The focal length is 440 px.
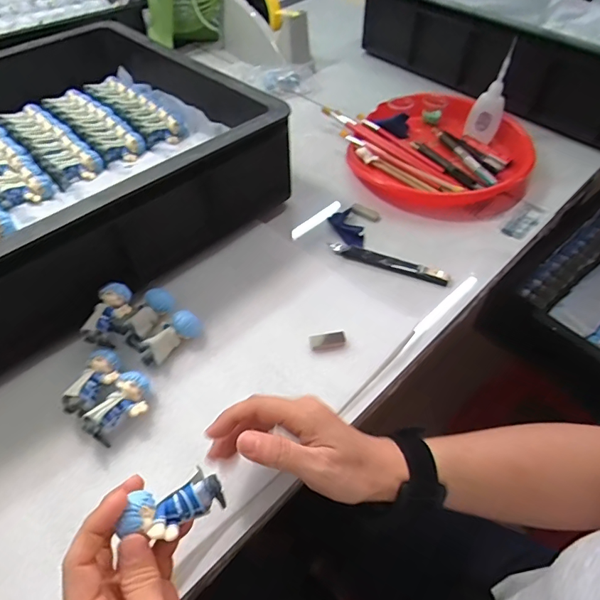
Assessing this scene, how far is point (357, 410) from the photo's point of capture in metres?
0.39

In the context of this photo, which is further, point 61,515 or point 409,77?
point 409,77

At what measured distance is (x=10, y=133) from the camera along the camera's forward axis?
58.4cm

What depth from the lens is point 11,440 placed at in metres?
0.37

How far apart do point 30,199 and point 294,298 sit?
1.090 feet

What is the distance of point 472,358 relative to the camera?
729 millimetres

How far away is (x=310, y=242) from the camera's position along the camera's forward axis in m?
0.53

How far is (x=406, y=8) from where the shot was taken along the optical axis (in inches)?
29.87

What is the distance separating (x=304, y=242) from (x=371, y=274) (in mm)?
93

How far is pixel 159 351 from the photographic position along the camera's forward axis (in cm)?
40.6

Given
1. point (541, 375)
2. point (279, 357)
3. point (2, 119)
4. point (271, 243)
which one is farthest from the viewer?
point (541, 375)

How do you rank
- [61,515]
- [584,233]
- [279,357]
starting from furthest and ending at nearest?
[584,233]
[279,357]
[61,515]

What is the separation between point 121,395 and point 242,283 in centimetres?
17.4

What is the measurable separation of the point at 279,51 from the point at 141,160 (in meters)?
0.36

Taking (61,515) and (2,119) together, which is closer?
(61,515)

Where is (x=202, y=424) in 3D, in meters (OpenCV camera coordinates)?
(-0.085, 0.107, 0.382)

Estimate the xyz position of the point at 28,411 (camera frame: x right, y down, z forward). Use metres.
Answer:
(-0.237, 0.097, 0.385)

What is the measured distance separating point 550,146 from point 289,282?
474 mm

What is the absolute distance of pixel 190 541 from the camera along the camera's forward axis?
32.5cm

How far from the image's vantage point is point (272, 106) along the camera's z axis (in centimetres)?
48.8

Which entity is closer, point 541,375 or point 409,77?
point 541,375

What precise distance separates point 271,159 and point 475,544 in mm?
462

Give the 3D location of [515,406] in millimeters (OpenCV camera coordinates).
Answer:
(356, 175, 729)
